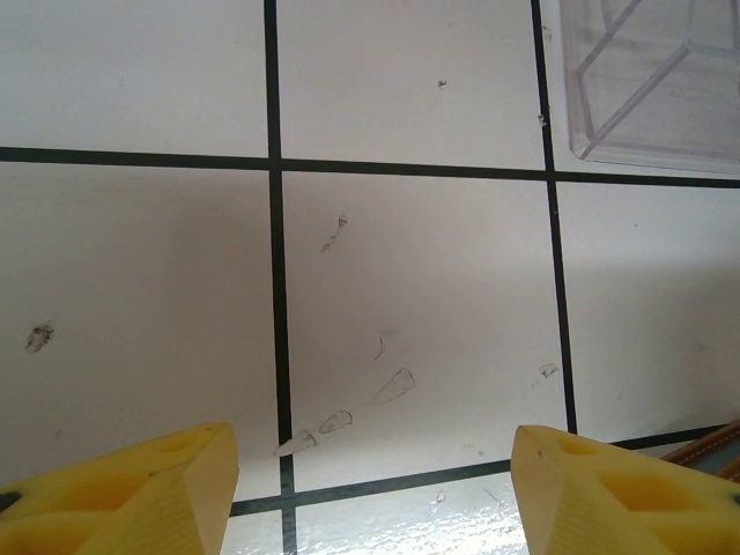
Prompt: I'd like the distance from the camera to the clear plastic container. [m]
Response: 0.183 m

